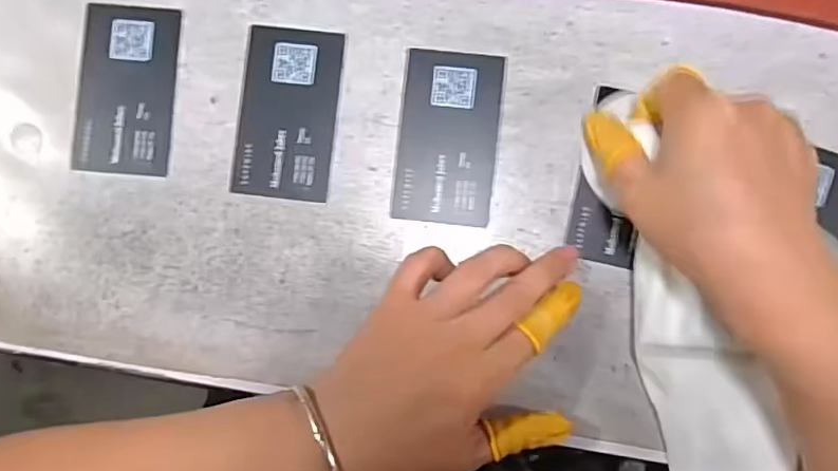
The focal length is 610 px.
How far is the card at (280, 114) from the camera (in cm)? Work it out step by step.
Edges: (298, 30), (277, 199)
Real size ≈ 8.7 cm
Size in pixels = √((298 - 277)² + (199 - 30)²) = 170 px
Distance from the camera = focal length × real size / size in pixels = 610 × 8.7 / 170 = 31.2 cm
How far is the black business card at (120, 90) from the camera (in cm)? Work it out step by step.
Edges: (134, 6), (118, 174)
Real size ≈ 8.7 cm
Size in pixels = √((134 - 118)² + (174 - 6)²) = 169 px
Distance from the camera = focal length × real size / size in pixels = 610 × 8.7 / 169 = 31.4 cm
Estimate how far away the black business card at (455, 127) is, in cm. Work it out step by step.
Edges: (460, 53), (441, 224)
Real size ≈ 8.7 cm
Size in pixels = √((460 - 441)² + (224 - 53)²) = 172 px
Distance from the camera = focal length × real size / size in pixels = 610 × 8.7 / 172 = 30.9 cm
